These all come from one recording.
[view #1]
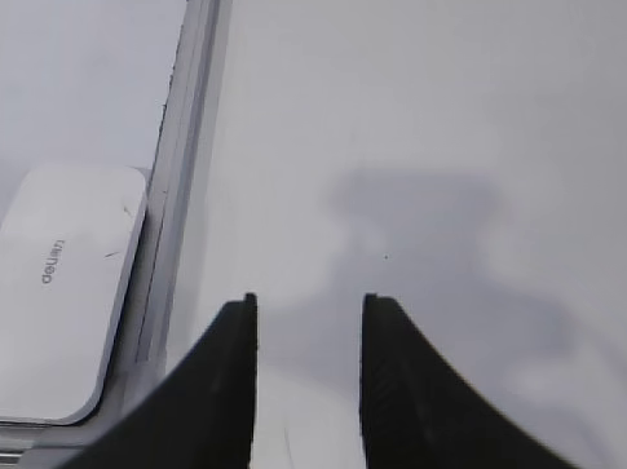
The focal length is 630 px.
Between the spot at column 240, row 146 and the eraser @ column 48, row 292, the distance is 152 millimetres.
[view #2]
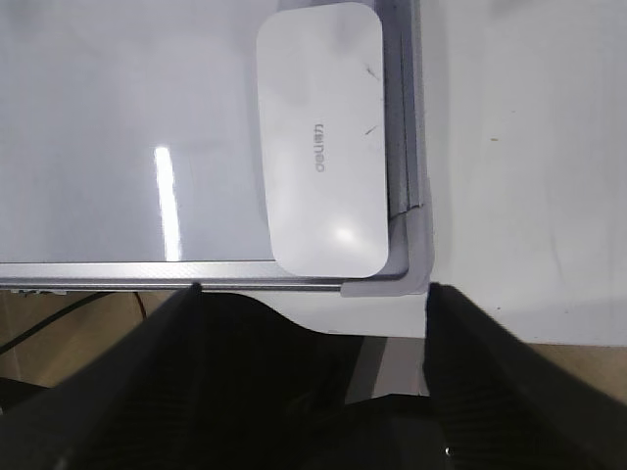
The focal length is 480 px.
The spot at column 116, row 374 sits 80 millimetres from the camera.
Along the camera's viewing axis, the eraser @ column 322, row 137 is 231 millimetres out.
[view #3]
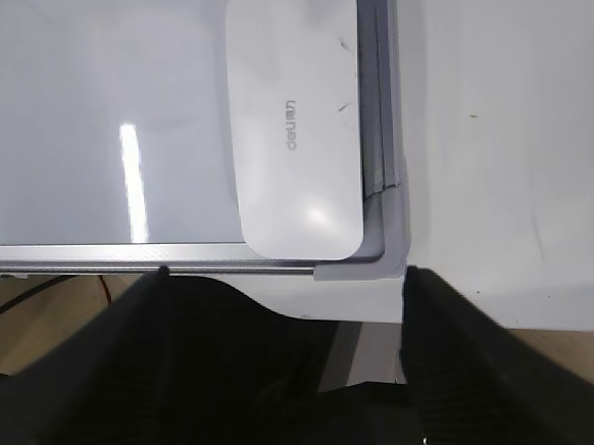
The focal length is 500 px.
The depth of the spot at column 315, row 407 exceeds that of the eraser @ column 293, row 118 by 101 millimetres.
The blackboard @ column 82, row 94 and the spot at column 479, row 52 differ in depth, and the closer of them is the spot at column 479, row 52.
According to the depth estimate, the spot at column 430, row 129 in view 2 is 260 millimetres from the camera.
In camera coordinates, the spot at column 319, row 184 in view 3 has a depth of 235 millimetres.
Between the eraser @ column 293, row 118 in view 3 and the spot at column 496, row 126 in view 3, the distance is 103 millimetres.
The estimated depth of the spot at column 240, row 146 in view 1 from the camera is 395 millimetres.
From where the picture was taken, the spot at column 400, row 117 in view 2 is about 252 millimetres away.
